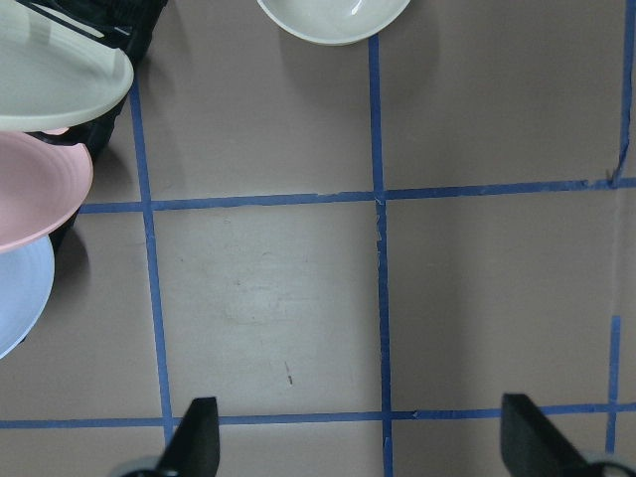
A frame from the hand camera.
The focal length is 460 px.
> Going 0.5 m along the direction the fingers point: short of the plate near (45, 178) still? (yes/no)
no
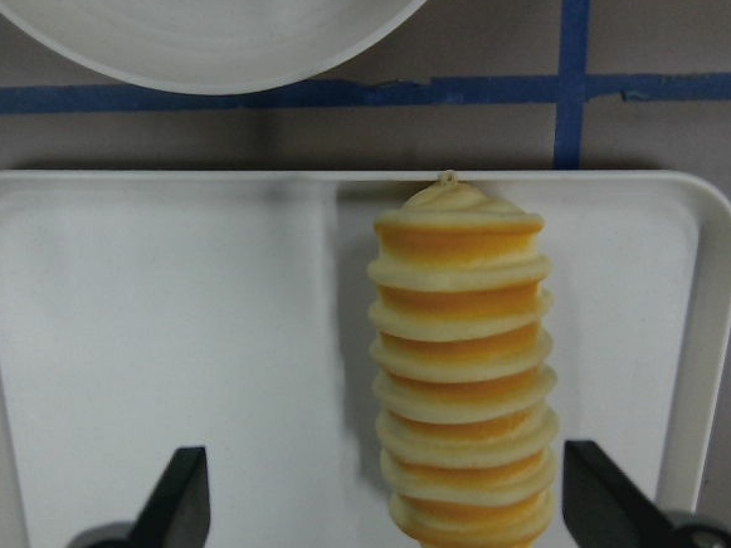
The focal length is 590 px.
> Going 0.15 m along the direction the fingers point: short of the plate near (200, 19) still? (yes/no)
no
